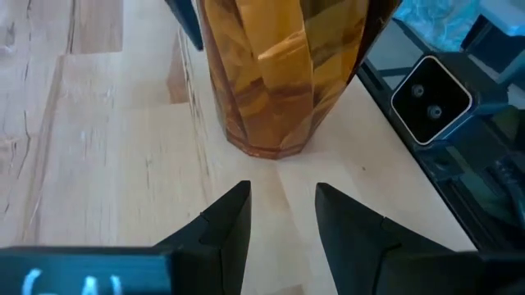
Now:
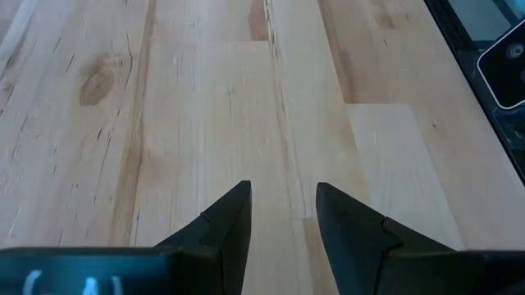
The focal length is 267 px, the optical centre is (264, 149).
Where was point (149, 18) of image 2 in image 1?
[54, 91]
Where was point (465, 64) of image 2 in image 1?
[382, 104]
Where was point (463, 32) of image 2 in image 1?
[376, 73]
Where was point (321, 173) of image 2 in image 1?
[254, 241]
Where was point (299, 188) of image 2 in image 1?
hidden
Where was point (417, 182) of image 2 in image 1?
hidden
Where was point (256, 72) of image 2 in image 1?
[176, 137]
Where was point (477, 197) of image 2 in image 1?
hidden
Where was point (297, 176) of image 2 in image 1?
hidden
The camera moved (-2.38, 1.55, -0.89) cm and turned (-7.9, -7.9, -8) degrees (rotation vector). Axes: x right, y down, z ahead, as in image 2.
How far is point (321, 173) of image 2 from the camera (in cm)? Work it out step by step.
In image 1: (254, 241)
Lens distortion: small
Corrected for the turn = (254, 241) rotated by (7.9, 7.9, 8) degrees = (281, 202)
Parallax in x = 281 - 321 = -40 px
Pixels from centre = 281 - 264 = 17 px
Depth = (focal length × move right - pixels from centre × move ahead) / parallax = (267 × (-2.38) - 17 × (-0.89)) / (-40) = (-635.46 - (-15.13)) / (-40) = -620.33 / (-40) = 15.5 cm
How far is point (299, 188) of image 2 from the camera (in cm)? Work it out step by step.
In image 1: hidden, so can't triangulate
Estimated depth ≈ 14.8 cm
